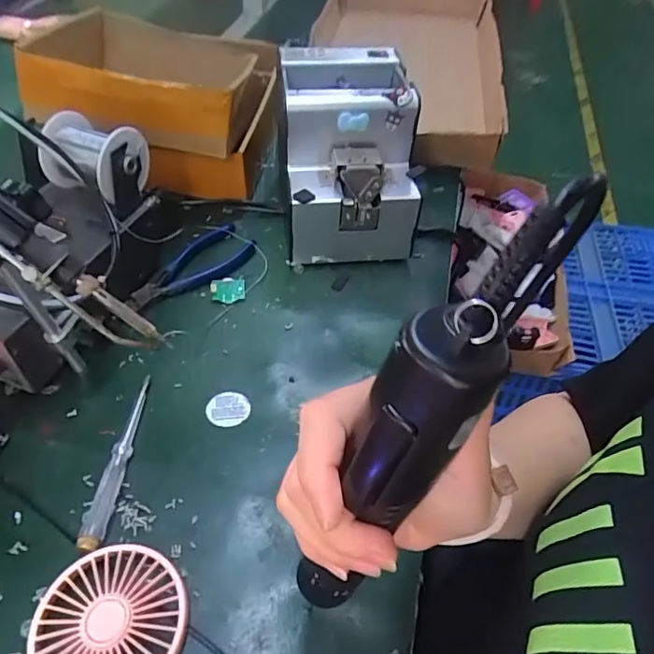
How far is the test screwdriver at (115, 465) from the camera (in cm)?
38.5
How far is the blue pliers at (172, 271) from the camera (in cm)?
52.1
